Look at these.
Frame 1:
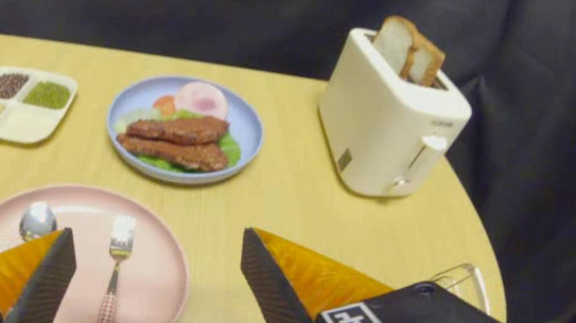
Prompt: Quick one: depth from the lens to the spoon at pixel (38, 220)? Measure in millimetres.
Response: 257 millimeters

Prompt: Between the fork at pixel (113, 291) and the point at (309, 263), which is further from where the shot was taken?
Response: The fork at pixel (113, 291)

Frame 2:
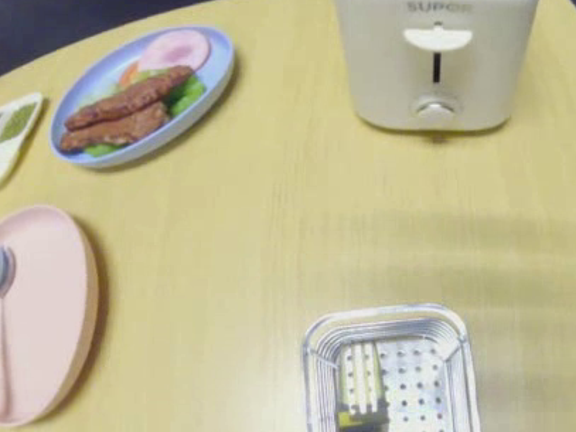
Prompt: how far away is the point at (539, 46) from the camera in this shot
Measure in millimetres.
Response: 405 millimeters

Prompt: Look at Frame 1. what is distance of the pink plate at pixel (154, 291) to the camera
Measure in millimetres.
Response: 274 millimeters

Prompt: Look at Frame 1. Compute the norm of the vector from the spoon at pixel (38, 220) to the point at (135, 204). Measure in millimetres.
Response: 100 millimeters

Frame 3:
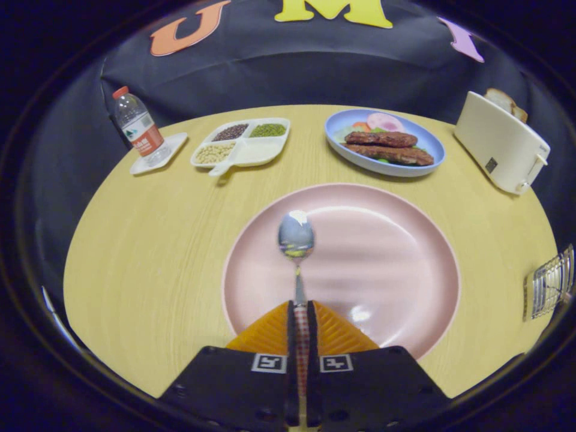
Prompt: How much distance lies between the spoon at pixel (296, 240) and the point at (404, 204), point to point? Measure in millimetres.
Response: 114 millimeters

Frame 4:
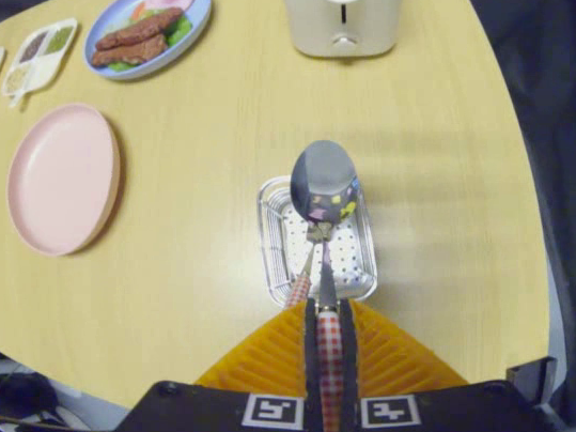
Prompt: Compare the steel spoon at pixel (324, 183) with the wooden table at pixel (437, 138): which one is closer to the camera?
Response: The steel spoon

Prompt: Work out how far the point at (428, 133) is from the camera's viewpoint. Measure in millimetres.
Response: 333 millimeters

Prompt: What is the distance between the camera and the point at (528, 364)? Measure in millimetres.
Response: 265 millimeters

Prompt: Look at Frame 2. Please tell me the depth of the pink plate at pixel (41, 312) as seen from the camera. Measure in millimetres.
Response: 363 millimeters

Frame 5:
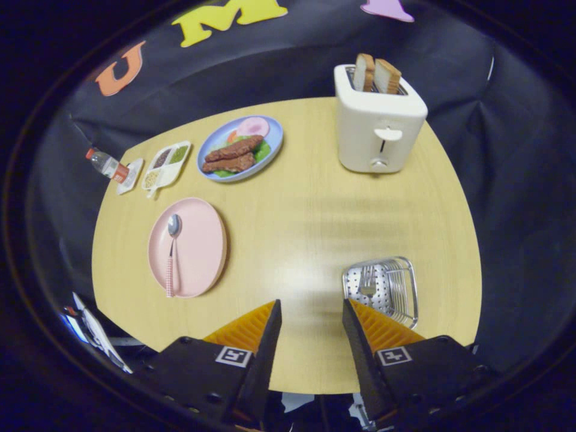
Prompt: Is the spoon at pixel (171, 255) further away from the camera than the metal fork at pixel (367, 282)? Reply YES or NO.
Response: YES

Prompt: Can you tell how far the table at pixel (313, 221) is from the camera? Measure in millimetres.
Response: 322 millimeters

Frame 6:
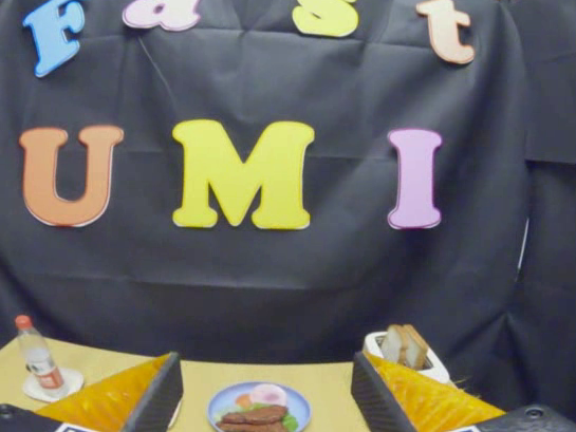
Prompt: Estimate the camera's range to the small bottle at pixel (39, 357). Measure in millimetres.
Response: 450 millimeters

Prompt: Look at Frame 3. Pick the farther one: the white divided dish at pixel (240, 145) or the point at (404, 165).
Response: The white divided dish at pixel (240, 145)

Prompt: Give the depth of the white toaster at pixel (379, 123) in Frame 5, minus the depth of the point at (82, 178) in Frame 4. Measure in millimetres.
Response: -175 millimeters

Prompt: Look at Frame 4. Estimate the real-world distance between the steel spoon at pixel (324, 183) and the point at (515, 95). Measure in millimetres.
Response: 935 millimeters

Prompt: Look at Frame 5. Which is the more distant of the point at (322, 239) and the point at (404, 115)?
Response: The point at (322, 239)

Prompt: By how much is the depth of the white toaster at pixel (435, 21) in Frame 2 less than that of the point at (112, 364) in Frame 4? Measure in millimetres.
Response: 96 millimeters

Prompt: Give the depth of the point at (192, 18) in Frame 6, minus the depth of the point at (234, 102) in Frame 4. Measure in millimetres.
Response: 384 millimeters

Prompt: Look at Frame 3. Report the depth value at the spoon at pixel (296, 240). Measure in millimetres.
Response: 169 millimeters

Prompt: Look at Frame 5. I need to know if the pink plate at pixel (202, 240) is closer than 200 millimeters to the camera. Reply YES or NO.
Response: NO

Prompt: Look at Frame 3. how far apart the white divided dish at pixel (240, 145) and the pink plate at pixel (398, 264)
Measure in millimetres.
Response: 278 millimeters

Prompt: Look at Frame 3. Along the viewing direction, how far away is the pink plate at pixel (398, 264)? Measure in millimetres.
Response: 153 millimeters

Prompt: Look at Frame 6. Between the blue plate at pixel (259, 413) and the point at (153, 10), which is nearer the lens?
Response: The blue plate at pixel (259, 413)

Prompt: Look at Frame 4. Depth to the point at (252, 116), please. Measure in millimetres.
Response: 367 millimeters

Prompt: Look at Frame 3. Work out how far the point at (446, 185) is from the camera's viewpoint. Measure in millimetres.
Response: 217 millimeters

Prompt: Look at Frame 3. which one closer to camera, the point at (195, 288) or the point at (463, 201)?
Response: The point at (195, 288)

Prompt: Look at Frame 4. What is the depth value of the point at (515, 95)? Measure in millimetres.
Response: 766 millimeters

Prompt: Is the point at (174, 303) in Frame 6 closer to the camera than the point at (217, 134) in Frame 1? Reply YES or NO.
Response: NO

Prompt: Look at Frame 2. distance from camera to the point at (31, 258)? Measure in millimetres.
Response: 395 millimeters

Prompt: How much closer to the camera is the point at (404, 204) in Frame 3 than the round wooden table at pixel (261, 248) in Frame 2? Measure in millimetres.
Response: 177 millimeters

